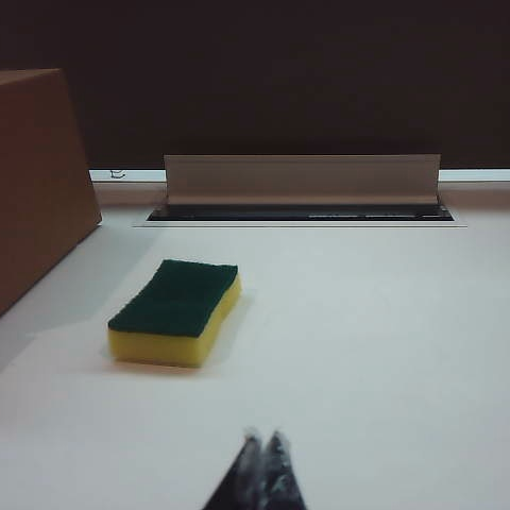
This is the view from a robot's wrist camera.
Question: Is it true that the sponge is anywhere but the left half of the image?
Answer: no

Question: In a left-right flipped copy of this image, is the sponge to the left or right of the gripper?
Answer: right

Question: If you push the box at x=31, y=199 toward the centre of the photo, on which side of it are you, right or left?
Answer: left

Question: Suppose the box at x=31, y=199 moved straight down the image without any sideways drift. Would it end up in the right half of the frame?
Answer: no

